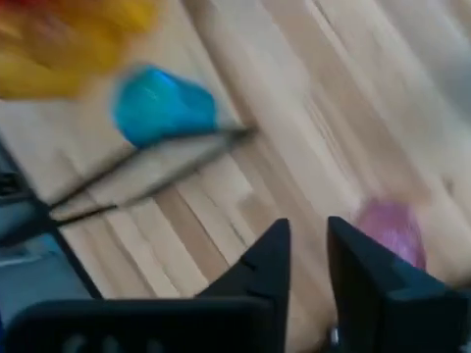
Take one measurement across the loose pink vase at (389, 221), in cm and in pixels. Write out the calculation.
True size ≈ 7.5 cm
Edge pixels: (363, 204), (423, 244)
Size in the image = √((423 − 363)² + (244 − 204)²) = 72 px
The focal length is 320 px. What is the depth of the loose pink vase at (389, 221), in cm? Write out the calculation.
Depth = focal length × true size / size in the image = 320 × 7.5 / 72 = 33.3 cm
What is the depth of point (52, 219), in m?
0.50
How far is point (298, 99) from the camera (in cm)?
35.6
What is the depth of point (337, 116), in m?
0.35
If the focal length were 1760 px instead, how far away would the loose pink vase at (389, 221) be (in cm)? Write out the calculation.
Depth = focal length × true size / size in the image = 1760 × 7.5 / 72 = 183.3 cm
